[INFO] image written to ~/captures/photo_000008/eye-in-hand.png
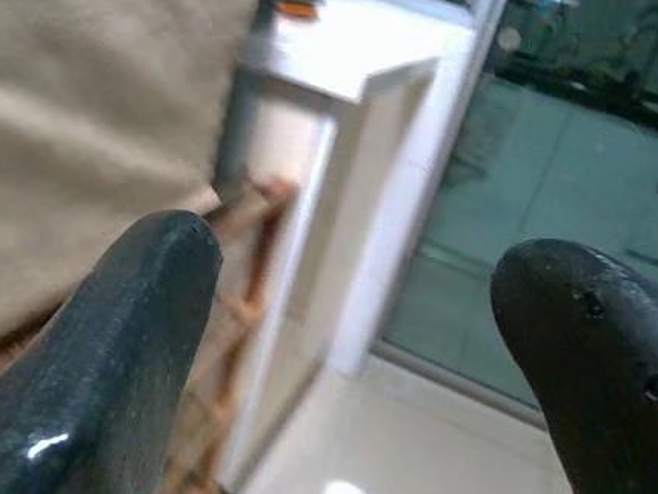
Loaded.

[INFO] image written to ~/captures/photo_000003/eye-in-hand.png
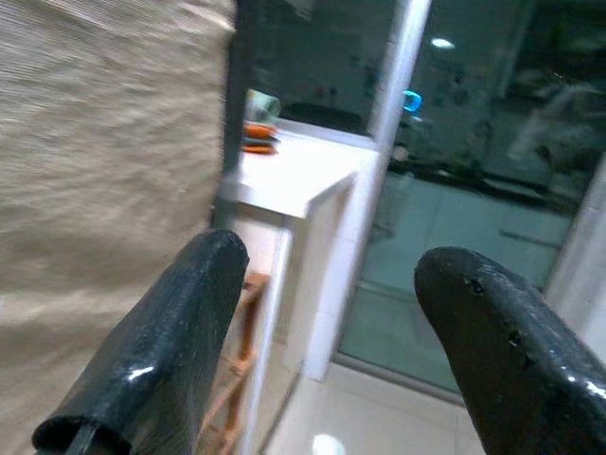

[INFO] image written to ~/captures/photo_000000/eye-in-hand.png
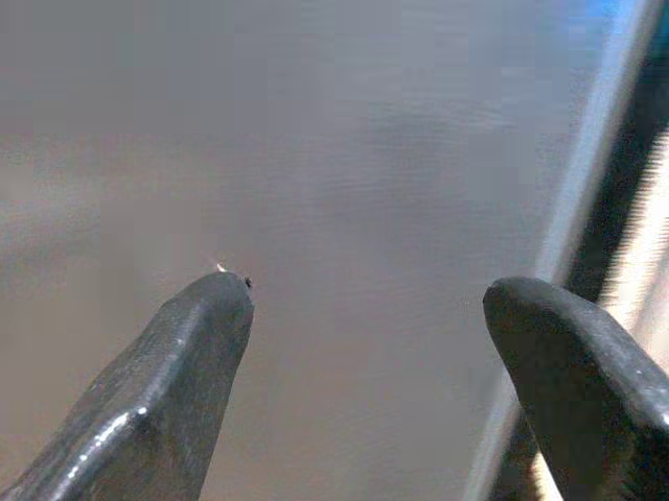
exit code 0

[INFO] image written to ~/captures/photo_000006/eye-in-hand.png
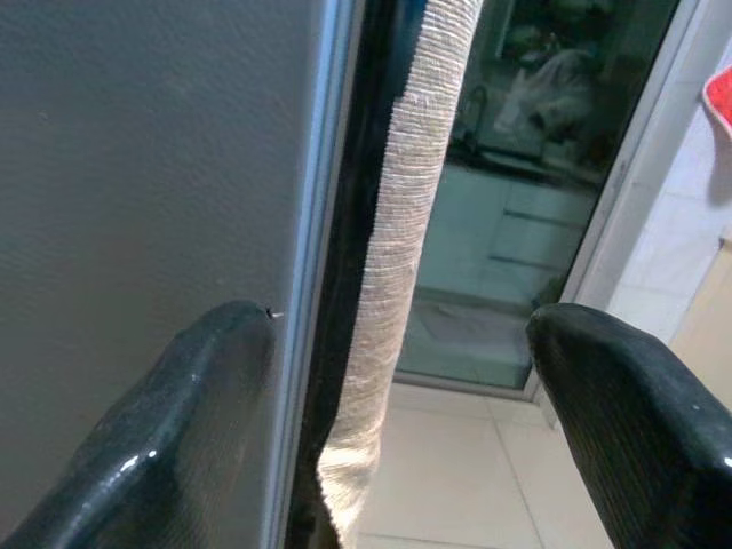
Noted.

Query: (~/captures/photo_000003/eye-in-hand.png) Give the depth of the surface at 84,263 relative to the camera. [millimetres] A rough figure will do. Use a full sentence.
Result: The camera is separated from the surface at 84,263 by 275 mm.
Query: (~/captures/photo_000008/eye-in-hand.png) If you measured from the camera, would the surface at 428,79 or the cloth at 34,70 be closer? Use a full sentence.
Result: Between the surface at 428,79 and the cloth at 34,70, the one closer to the camera is the cloth at 34,70.
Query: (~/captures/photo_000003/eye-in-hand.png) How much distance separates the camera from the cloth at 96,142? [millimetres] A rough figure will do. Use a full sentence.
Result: The cloth at 96,142 has a depth from the camera of 257 mm.
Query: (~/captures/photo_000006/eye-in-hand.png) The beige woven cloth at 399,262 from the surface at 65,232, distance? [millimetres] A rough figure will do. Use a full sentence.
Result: The distance of the beige woven cloth at 399,262 from the surface at 65,232 is about 83 mm.
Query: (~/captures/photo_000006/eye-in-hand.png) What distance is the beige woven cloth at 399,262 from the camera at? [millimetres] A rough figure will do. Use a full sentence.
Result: The camera sees the beige woven cloth at 399,262 at a depth of 133 mm.
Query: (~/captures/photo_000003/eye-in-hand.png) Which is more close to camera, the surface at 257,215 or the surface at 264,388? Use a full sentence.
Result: Between the surface at 257,215 and the surface at 264,388, the lens is nearest to the surface at 257,215.
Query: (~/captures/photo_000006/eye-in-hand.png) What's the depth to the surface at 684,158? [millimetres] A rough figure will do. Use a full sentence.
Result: Along the camera's viewing axis, the surface at 684,158 is 1020 mm out.
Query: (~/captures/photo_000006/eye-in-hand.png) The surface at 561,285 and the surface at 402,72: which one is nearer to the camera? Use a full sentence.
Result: Of the surface at 561,285 and the surface at 402,72, the one in front from the camera's view is the surface at 402,72.
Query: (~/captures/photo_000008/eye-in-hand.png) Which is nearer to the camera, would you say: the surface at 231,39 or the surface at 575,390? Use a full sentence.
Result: Of the surface at 231,39 and the surface at 575,390, the camera is closer to the surface at 575,390.
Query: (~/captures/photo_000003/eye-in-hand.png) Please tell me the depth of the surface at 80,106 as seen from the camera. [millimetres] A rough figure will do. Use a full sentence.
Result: The camera sees the surface at 80,106 at a depth of 240 mm.
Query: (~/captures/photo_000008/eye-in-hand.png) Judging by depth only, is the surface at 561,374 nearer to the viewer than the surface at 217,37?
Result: yes
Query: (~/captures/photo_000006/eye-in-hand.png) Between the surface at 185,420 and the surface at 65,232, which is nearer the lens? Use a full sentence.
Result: Of the surface at 185,420 and the surface at 65,232, the one nearer the lens is the surface at 185,420.
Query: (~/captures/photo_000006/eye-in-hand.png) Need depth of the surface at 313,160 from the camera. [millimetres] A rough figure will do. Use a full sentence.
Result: The distance from the camera to the surface at 313,160 is 119 mm.
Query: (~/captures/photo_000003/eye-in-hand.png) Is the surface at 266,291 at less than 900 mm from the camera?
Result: yes
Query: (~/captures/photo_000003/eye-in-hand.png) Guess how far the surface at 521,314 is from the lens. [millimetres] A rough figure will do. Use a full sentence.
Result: The surface at 521,314 lies at roughly 63 mm from the camera.
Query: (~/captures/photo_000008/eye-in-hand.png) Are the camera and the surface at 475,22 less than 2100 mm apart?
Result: yes
